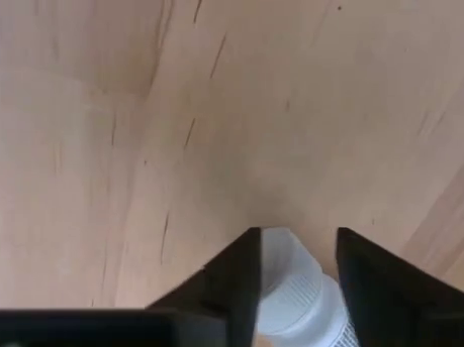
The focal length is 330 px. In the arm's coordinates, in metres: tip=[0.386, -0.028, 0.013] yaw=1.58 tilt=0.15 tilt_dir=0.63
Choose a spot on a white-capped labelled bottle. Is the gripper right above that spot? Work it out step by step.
White-capped labelled bottle: pixel (300, 313)
Where the gripper would land: (293, 211)
Offset right in the picture ≈ 0.000 m
Offset up in the picture ≈ -0.027 m
Picture right, in the arm's axes = (cos(yaw), sin(yaw)) = (cos(1.58), sin(1.58)) = (-0.009, 1.000)
Picture up, in the arm's axes = (-sin(yaw), cos(yaw)) = (-1.000, -0.009)
Move = offset right × picture right + offset up × picture up = 0.000 × (-0.009, 1.000) + (-0.027) × (-1.000, -0.009) = (0.027, 0.000) m
Goal = tip + move = (0.386, -0.028) + (0.027, 0.000) = (0.413, -0.028) m
Distance to move = √(0.027² + 0.000²) = 0.027 m
Lined up (within 0.02 m)? 0.027 ≥ 0.02, so no
